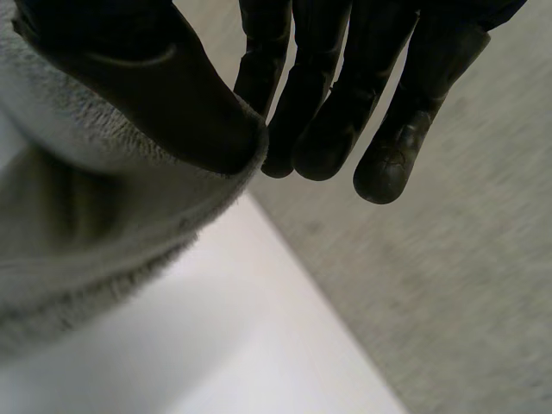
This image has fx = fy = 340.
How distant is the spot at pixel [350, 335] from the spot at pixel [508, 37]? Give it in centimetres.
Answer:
56.3cm
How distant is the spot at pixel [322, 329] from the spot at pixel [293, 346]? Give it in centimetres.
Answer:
10.8cm
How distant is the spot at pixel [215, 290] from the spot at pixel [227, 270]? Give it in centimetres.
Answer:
5.0cm
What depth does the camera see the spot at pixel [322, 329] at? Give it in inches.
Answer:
22.8in
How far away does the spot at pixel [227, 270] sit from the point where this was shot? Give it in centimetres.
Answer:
49.0cm
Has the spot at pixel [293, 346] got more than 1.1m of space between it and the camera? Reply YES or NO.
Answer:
NO
